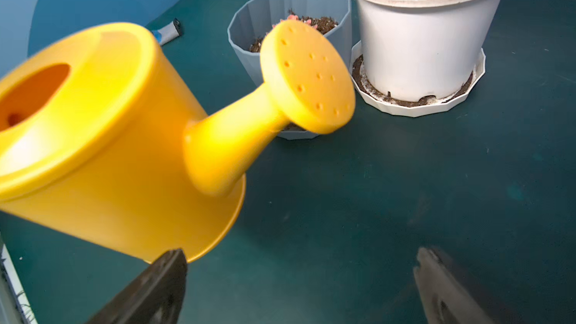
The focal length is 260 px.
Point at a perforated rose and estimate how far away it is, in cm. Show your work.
Position in the image: (307, 74)
Endpoints: (273, 28), (339, 127)
Apparent span = √((339 − 273)² + (127 − 28)²) = 119 px
Real span ≈ 4.7 cm
Distance = focal length × real span / apparent span = 260 × 4.7 / 119 = 10.3 cm
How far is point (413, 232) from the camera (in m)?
0.248
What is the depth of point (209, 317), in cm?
24.5
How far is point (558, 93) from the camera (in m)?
0.299
